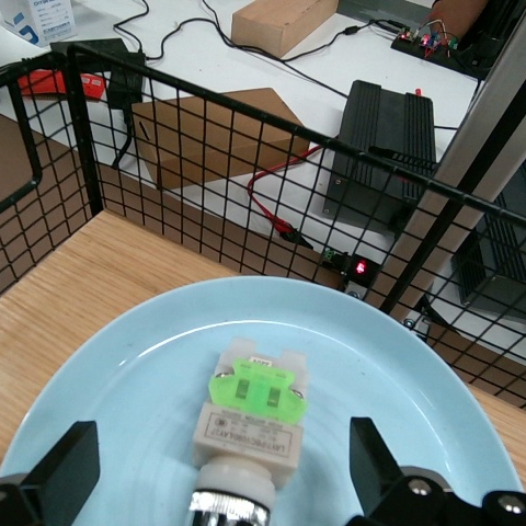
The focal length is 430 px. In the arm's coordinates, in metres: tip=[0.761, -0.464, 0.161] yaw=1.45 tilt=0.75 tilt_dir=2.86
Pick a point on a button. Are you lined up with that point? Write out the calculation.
Button: at (253, 415)
Going straight down, the gripper lands at: (226, 428)
Gap right in the image ≈ 0.008 m
Gap up in the image ≈ -0.001 m
Image right, in the arm's axes = (cos(yaw), sin(yaw)) = (cos(1.45), sin(1.45)) = (0.121, 0.993)
Image up, in the arm's axes = (-sin(yaw), cos(yaw)) = (-0.993, 0.121)
Move = gap right × image right + gap up × image up = 0.008 × (0.121, 0.993) + (-0.001) × (-0.993, 0.121) = (0.002, 0.008) m
Target = tip + move = (0.761, -0.464) + (0.002, 0.008) = (0.763, -0.456) m
Length of the move = √(0.002² + 0.008²) = 0.008 m
Lined up (within 0.02 m)? 0.008 < 0.02, so yes
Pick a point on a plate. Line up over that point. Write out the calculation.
Plate: at (117, 378)
Going straight down, the gripper lands at: (226, 428)
Gap right in the image ≈ -0.046 m
Gap up in the image ≈ 0.021 m
Image right, in the arm's axes = (cos(yaw), sin(yaw)) = (cos(1.45), sin(1.45)) = (0.121, 0.993)
Image up, in the arm's axes = (-sin(yaw), cos(yaw)) = (-0.993, 0.121)
Move = gap right × image right + gap up × image up = -0.046 × (0.121, 0.993) + 0.021 × (-0.993, 0.121) = (-0.026, -0.043) m
Target = tip + move = (0.761, -0.464) + (-0.026, -0.043) = (0.735, -0.507) m
Length of the move = √((-0.026)² + (-0.043)²) = 0.050 m
Lined up to begin with (within 0.02 m)? 0.050 ≥ 0.02, so no
